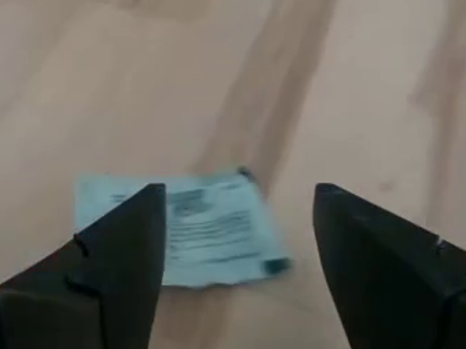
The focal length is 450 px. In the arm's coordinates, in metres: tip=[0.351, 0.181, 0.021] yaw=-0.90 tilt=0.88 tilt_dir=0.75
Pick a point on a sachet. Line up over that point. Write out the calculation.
Sachet: pixel (182, 231)
Where the gripper would land: (241, 230)
Gap right in the image ≈ -0.017 m
Gap up in the image ≈ -0.001 m
Image right, in the arm's axes = (cos(yaw), sin(yaw)) = (cos(-0.90), sin(-0.90)) = (0.622, -0.783)
Image up, in the arm's axes = (-sin(yaw), cos(yaw)) = (0.783, 0.622)
Move = gap right · image right + gap up · image up = -0.017 · (0.622, -0.783) + (-0.001) · (0.783, 0.622) = (-0.011, 0.013) m
Target = tip + move = (0.351, 0.181) + (-0.011, 0.013) = (0.340, 0.194) m
Distance to move = √((-0.011)² + 0.013²) = 0.017 m
Lined up already (within 0.02 m)? 0.017 < 0.02, so yes
